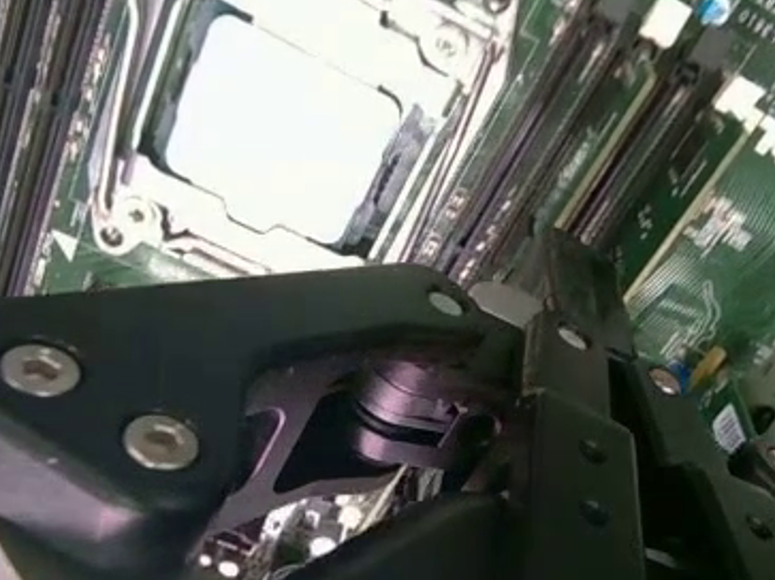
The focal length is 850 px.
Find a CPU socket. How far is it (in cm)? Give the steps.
Location: (293, 116)
Endpoints: (127, 13), (456, 177)
Size in pixels = √((456 - 127)² + (177 - 13)²) = 368 px
True size ≈ 7.7 cm
Distance from the camera = focal length × true size / size in pixels = 850 × 7.7 / 368 = 17.8 cm
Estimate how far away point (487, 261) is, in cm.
20.6
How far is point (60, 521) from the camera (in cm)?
6.8
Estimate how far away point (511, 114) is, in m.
0.187
